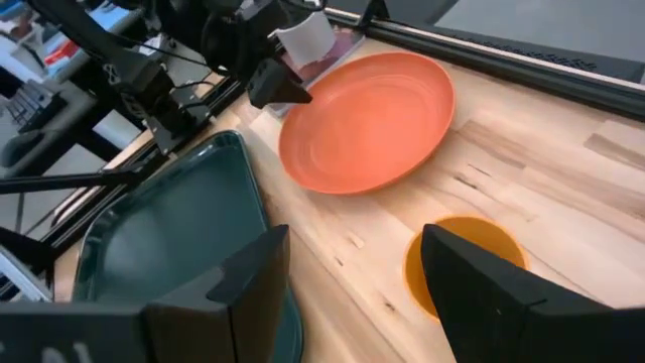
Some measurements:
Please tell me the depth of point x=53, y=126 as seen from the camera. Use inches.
35.5 in
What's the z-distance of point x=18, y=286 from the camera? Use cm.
56.9 cm
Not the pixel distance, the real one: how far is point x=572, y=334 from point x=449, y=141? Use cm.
38.2 cm
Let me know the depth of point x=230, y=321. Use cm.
6.1 cm
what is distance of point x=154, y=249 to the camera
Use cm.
52.5 cm
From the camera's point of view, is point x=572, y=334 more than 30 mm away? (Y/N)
Y
